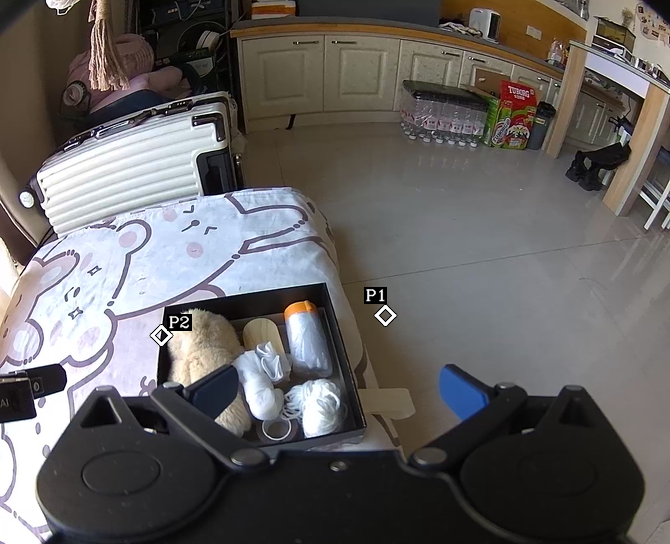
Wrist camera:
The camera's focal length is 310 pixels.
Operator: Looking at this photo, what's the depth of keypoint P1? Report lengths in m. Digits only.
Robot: 0.638
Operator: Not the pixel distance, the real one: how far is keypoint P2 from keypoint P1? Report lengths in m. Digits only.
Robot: 0.443
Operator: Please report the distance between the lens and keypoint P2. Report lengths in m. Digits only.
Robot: 0.302
